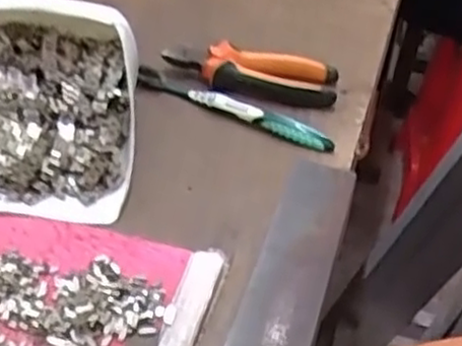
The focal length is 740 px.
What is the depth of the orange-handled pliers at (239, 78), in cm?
65.0
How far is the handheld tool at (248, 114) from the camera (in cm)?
61.1
